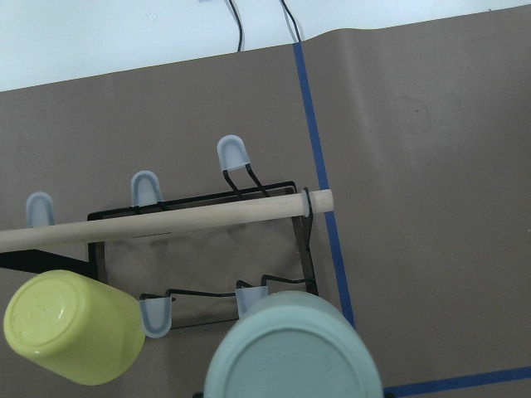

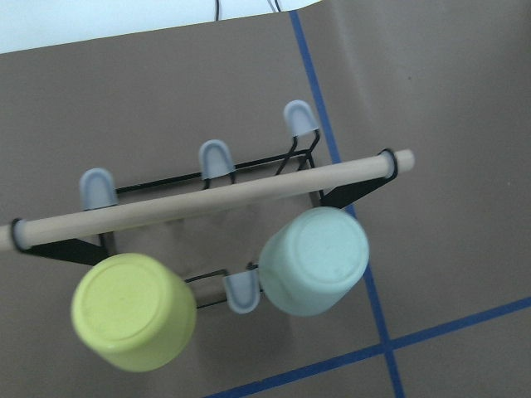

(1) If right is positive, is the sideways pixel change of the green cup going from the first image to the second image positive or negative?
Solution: positive
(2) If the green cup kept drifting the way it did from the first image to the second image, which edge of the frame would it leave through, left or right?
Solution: right
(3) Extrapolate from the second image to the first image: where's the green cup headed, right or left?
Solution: left
